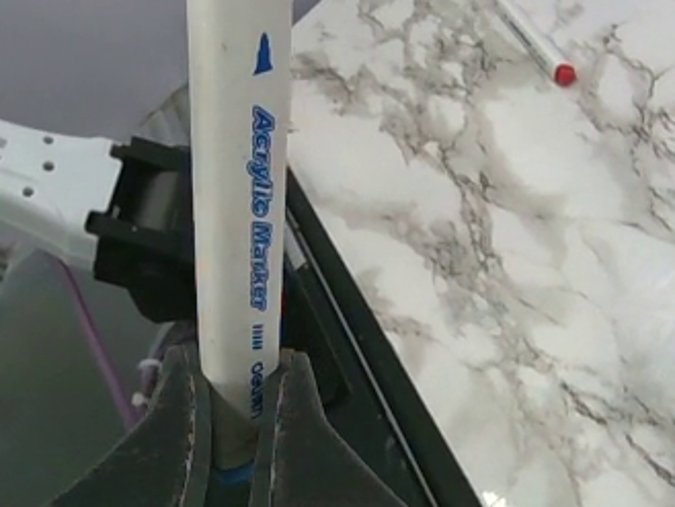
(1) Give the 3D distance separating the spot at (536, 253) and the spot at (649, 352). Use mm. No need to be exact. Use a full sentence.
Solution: The distance from the spot at (536, 253) to the spot at (649, 352) is 86 mm.
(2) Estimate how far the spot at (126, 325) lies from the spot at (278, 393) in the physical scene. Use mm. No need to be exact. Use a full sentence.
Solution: The distance from the spot at (278, 393) to the spot at (126, 325) is 532 mm.
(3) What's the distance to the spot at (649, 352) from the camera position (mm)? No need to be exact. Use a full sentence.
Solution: The spot at (649, 352) appears at a camera distance of 393 mm.
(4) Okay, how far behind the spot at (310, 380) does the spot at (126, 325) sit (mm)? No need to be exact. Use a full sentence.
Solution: The offset in depth of the spot at (126, 325) relative to the spot at (310, 380) is 498 mm.
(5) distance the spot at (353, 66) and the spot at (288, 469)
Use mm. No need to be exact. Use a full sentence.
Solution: Going straight from the spot at (353, 66) to the spot at (288, 469) covers 562 mm.
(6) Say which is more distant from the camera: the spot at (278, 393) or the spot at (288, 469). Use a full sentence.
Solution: From the camera's viewpoint, the farther of the spot at (278, 393) and the spot at (288, 469) is the spot at (278, 393).
